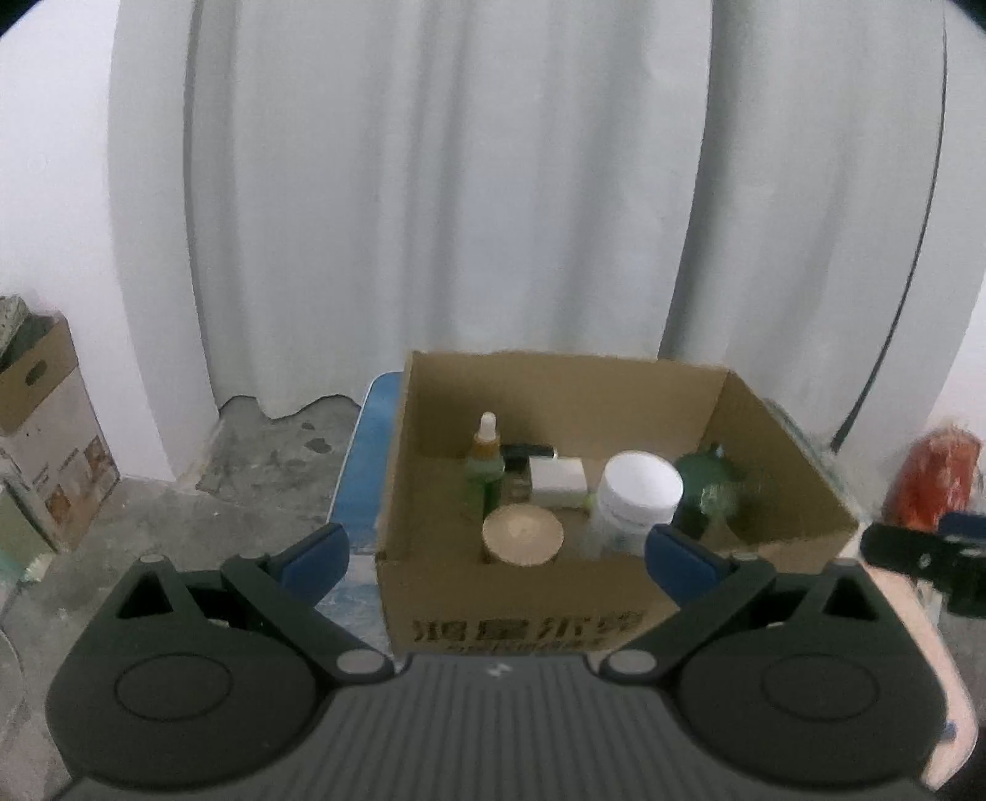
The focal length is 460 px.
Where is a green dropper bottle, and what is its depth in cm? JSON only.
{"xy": [484, 468], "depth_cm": 36.6}
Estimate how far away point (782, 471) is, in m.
0.35
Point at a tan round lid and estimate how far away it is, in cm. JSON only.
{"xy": [522, 533], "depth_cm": 32.2}
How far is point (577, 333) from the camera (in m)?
1.18
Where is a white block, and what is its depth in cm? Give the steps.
Pixel: (557, 483)
Edges: (531, 484), (586, 481)
Size in the image = √((586 - 531)² + (484 - 481)²) = 55 px
True size ≈ 5.1 cm
Distance from the camera = focal length × true size / size in the image = 460 × 5.1 / 55 = 42.7 cm
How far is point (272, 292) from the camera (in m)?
1.07
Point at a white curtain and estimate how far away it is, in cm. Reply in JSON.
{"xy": [463, 185], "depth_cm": 95.8}
